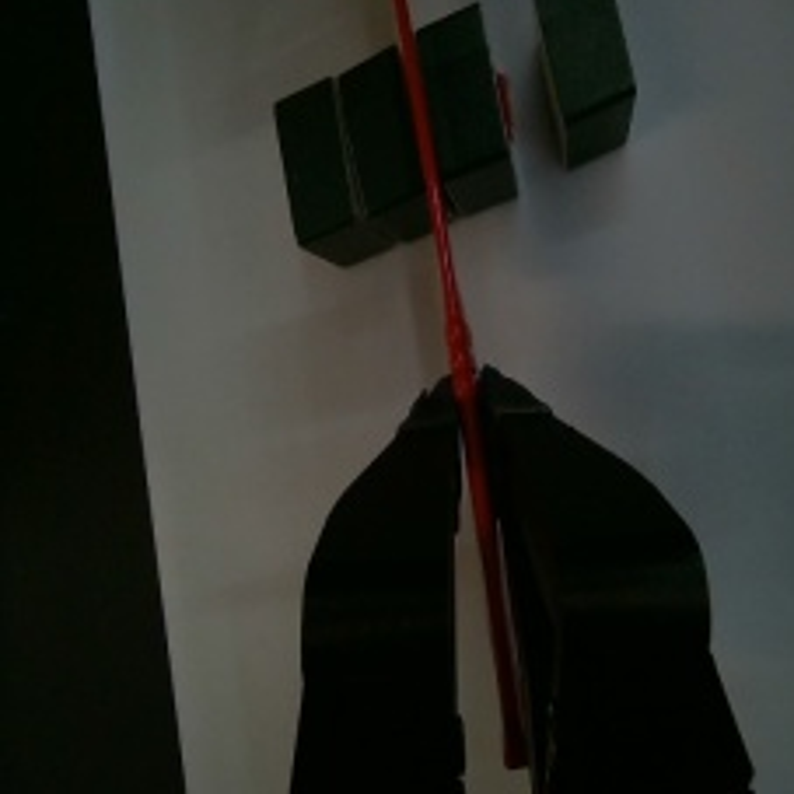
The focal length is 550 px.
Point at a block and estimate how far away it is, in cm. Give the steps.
Position in the image: (589, 75)
Opposite edges: (545, 62), (624, 45)
Size in pixels = √((624 − 545)² + (62 − 45)²) = 81 px
Physical size ≈ 2.2 cm
Depth = focal length × physical size ÷ size in pixels = 550 × 2.2 ÷ 81 = 14.9 cm
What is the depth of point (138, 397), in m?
0.23
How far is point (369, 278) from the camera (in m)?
0.21
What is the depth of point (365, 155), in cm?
16.9
